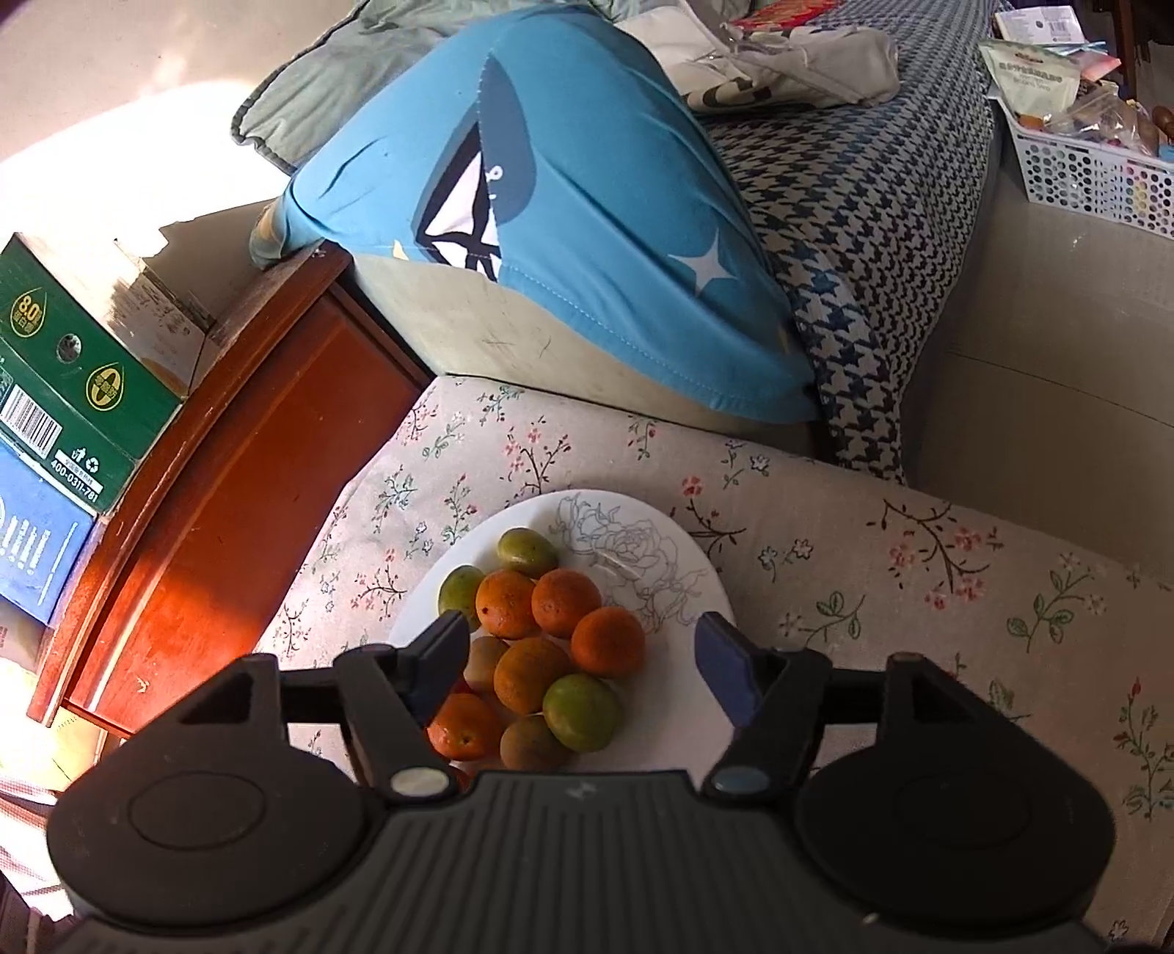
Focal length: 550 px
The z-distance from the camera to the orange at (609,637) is 21.1 cm.
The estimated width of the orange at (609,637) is 3.0 cm.
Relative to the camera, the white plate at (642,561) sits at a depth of 24.1 cm.
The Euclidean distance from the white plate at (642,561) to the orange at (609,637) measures 4.3 cm.
